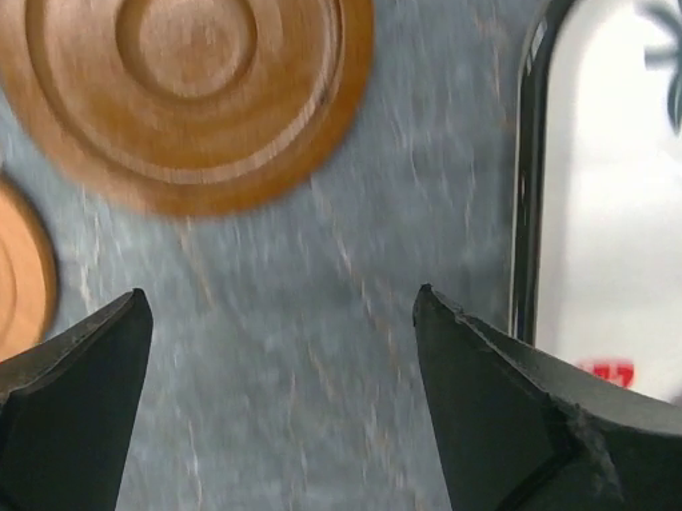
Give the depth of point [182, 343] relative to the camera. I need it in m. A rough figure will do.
about 0.20 m
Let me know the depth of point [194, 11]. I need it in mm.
about 162 mm
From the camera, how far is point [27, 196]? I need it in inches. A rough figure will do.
about 7 in
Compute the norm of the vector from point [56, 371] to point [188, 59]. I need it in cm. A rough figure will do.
about 11 cm
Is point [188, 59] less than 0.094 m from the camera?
no
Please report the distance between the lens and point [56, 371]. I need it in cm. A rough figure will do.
about 9 cm
